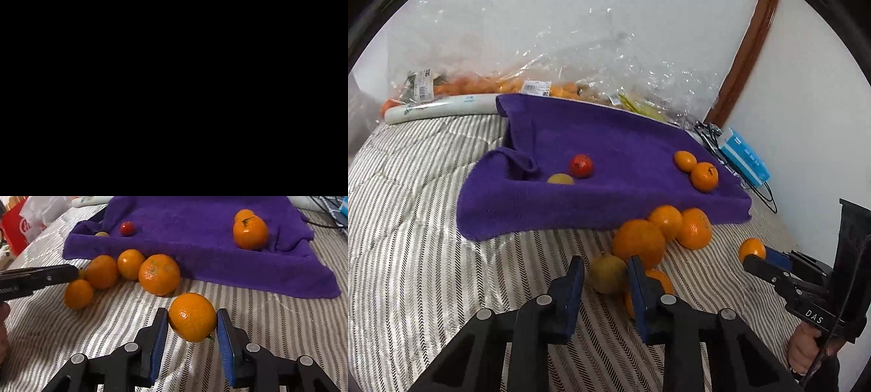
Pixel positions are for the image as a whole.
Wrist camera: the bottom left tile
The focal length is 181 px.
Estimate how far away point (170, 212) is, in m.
0.317
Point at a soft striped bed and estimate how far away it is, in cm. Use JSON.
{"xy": [320, 346], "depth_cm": 11.8}
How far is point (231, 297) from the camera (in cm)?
17.2
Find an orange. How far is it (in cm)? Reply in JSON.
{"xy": [192, 317], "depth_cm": 10.3}
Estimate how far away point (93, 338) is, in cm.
14.2
